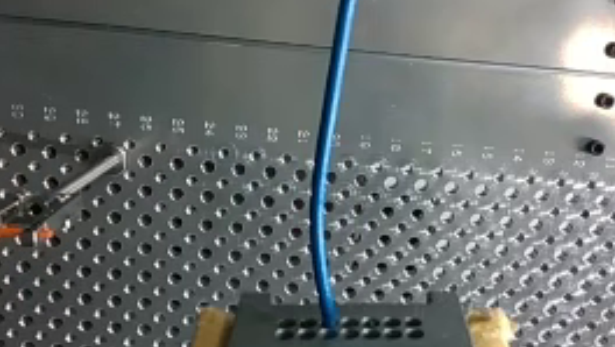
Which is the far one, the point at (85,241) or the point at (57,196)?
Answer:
the point at (85,241)
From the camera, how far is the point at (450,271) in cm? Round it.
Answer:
about 48 cm
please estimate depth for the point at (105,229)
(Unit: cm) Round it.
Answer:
about 48 cm
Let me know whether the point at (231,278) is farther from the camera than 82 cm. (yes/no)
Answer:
no
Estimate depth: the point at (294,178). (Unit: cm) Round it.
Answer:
about 46 cm
